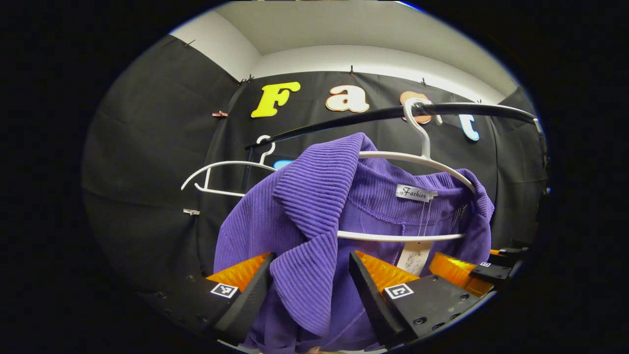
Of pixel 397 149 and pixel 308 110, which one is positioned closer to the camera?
pixel 397 149

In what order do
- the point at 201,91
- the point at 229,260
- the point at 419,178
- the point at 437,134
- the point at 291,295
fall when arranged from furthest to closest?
1. the point at 201,91
2. the point at 437,134
3. the point at 419,178
4. the point at 229,260
5. the point at 291,295

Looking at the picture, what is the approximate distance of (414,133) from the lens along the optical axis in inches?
24.46

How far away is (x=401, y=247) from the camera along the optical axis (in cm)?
14.8

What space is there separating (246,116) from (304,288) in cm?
109.3

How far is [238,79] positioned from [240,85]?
9.16 inches

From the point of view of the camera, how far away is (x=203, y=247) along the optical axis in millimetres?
776

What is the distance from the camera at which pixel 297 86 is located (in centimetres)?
83.9

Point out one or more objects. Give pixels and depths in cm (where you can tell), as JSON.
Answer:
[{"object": "black rail", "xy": [466, 108]}, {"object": "empty white hanger", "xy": [220, 170]}, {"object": "purple ribbed garment", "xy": [315, 197], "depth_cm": 11.1}]

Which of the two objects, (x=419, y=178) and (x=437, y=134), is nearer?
(x=419, y=178)

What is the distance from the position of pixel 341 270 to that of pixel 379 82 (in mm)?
1050

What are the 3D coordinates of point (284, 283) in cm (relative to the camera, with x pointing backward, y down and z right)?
(-8.6, 8.3, -2.0)

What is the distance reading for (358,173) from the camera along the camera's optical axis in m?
0.156

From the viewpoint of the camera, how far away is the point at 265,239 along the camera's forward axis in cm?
12.5

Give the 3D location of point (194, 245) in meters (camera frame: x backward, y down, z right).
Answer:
(-0.744, 0.508, -0.811)

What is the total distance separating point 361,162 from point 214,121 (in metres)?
1.175

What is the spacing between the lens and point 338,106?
29.48 inches

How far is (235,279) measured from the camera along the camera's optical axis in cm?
7.7
